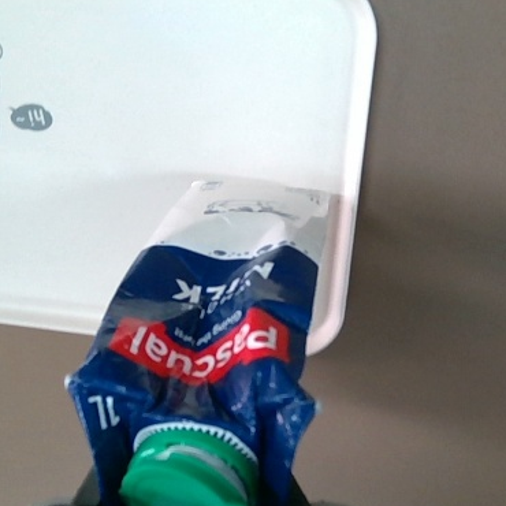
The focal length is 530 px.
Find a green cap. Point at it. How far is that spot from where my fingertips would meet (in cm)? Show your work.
Where the fingertips would meet: pixel (198, 477), depth ≈ 16.4 cm
Green cap: pixel (189, 488), depth ≈ 11.7 cm
Ahead = object depth − fingertip depth = 11.7 − 16.4 = -4.7 cm
Right of the fingertips ≈ 0.1 cm
Down from the fingertips ≈ -1.5 cm
Distance = √(ahead² + right² + down²) = √((-4.7)² + 0.1² + (-1.5)²) = 4.9 cm
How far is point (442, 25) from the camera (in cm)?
26.9
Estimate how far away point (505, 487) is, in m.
0.36
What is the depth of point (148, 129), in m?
0.32
